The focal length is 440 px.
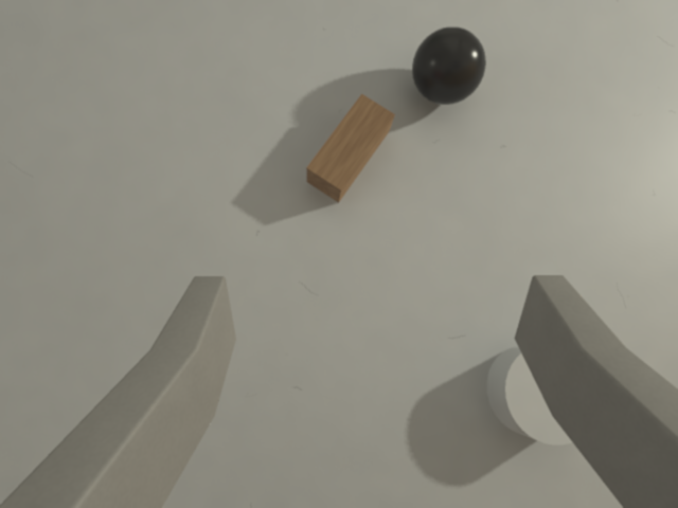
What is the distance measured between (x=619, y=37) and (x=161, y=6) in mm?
308

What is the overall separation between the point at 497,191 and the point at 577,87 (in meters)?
0.096

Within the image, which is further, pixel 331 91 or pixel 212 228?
pixel 331 91

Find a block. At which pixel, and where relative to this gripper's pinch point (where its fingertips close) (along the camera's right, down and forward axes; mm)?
[349,148], offset (-4, -74, 129)

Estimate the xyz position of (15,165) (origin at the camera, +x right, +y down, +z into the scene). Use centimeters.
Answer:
(-18.7, -5.1, 25.1)

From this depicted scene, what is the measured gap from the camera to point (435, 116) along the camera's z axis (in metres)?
0.276

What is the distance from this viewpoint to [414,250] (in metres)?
0.255

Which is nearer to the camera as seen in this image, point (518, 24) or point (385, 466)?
point (385, 466)

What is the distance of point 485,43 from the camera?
291 mm

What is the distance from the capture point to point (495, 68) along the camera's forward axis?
28.7 centimetres

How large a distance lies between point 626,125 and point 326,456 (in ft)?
0.909

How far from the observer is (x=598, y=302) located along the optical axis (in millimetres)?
256

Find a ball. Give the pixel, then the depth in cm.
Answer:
(448, 66), 24.0 cm

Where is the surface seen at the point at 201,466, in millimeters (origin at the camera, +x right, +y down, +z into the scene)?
(-70, 109, 223)

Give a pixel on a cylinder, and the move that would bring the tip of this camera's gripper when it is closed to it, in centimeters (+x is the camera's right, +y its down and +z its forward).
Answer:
(521, 400), offset (8.1, 5.8, 10.1)

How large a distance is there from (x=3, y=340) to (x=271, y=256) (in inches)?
5.78

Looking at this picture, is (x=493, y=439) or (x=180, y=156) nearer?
(x=493, y=439)

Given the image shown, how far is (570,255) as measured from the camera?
0.261 m

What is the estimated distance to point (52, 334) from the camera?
23.2cm

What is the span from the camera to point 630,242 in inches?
10.45
